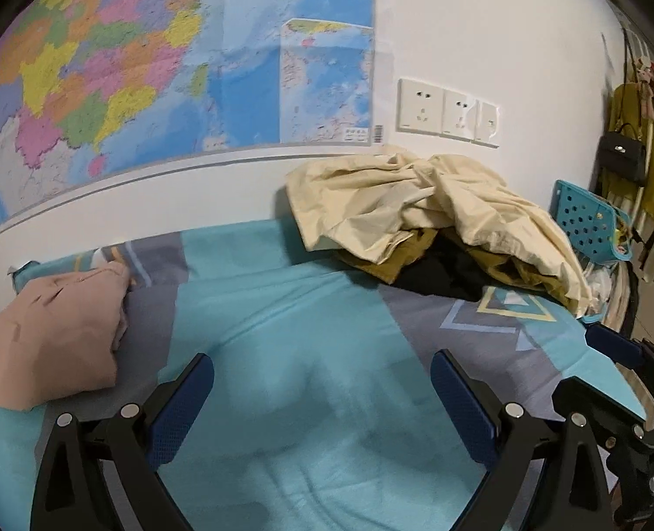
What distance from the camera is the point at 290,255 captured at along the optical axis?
1.204ft

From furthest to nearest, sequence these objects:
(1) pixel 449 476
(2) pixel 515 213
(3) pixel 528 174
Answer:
(3) pixel 528 174 → (2) pixel 515 213 → (1) pixel 449 476

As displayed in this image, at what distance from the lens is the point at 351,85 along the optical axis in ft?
1.09

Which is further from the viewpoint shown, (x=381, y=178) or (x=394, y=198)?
(x=381, y=178)

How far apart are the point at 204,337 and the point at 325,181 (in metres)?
0.24

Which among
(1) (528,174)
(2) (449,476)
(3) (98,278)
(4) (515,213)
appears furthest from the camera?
(1) (528,174)

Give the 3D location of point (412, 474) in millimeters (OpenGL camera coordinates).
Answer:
(56, -131, -127)

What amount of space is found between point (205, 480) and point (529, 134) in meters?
0.80

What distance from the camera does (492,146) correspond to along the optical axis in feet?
1.46

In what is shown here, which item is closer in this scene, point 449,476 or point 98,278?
point 449,476

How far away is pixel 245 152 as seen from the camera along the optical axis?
34.8 cm

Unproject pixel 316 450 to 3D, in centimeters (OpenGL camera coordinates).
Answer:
(-0.6, -11.8, -14.3)

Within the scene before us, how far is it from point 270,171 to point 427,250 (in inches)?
9.66

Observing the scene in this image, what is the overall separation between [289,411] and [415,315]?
16.0 cm

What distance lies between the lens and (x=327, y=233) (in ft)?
0.98

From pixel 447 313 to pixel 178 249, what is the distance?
0.37m

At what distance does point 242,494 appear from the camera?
0.362 feet

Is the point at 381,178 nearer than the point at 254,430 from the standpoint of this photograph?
No

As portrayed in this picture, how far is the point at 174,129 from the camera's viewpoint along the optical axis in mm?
299

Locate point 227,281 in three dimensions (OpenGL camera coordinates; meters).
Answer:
(-0.117, -0.018, -0.300)

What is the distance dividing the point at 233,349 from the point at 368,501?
162 millimetres

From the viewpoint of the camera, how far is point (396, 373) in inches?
7.90

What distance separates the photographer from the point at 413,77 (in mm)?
343
